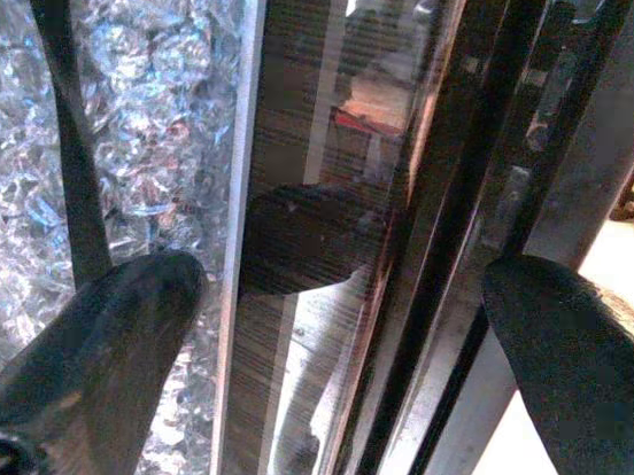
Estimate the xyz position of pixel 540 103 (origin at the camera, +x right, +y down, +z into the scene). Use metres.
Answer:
(0.042, -0.025, 0.088)

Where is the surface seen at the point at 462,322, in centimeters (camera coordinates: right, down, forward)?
(3.6, 2.1, 11.5)

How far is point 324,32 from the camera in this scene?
0.084m

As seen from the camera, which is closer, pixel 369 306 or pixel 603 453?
pixel 603 453

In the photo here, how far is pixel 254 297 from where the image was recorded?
0.114 m

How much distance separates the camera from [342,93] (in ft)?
0.291

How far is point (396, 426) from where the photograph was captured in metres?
0.137

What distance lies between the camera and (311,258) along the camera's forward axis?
10.8 centimetres

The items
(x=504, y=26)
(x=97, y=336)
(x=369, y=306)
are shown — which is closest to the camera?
(x=97, y=336)

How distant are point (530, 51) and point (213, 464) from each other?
0.139 m

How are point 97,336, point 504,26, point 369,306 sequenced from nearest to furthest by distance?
1. point 97,336
2. point 504,26
3. point 369,306

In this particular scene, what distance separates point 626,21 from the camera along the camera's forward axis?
7.9 centimetres

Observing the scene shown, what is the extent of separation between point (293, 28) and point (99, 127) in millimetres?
41

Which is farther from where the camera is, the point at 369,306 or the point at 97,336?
the point at 369,306

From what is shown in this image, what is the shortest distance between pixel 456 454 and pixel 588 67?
0.358ft

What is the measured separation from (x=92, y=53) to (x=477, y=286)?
0.306 feet

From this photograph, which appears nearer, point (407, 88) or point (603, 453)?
point (603, 453)

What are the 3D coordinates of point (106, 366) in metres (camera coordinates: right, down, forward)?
(-0.028, 0.017, 0.060)

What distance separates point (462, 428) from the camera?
132 millimetres

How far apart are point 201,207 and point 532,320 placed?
2.68 inches

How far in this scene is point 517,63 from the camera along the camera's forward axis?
86 millimetres

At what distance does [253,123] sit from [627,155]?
0.071m

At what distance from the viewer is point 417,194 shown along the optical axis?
10.0 centimetres
